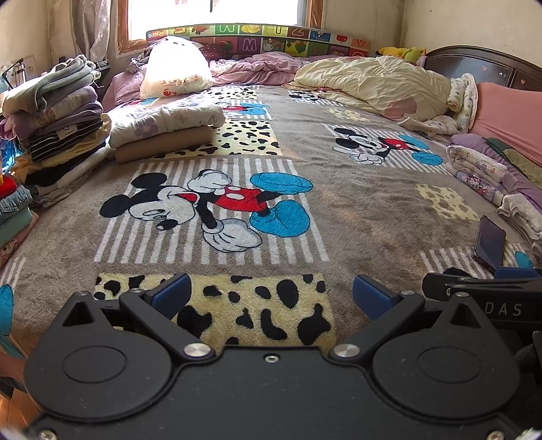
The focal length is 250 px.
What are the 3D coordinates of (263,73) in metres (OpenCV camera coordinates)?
(-0.050, -0.848, 1.313)

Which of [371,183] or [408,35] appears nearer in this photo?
[371,183]

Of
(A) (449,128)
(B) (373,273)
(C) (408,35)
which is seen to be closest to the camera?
(B) (373,273)

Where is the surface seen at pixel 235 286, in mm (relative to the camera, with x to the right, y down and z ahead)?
(-43, 81, 291)

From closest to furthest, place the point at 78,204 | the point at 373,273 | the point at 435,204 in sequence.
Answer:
the point at 373,273 < the point at 78,204 < the point at 435,204

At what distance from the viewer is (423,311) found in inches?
3.09

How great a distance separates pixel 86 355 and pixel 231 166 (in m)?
0.482

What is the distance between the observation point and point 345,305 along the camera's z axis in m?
0.280

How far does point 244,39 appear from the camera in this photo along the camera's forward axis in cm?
147.0

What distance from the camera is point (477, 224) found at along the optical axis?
1.351ft

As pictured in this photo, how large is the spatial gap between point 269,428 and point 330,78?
1326 millimetres

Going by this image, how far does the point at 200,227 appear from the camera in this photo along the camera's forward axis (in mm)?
360

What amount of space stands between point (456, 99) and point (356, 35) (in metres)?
1.087

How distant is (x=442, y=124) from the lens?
868 millimetres

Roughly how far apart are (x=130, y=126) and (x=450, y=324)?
61.3 centimetres

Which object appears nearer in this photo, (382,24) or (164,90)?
(164,90)

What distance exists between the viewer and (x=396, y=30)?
147.9 centimetres

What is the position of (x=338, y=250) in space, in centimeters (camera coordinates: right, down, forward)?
(9.5, 4.6, 34.8)

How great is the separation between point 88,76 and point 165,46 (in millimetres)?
912

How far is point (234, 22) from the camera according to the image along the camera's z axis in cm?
137.2

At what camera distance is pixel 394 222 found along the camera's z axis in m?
0.401

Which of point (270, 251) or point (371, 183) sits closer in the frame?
point (270, 251)

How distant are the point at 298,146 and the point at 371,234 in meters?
0.325
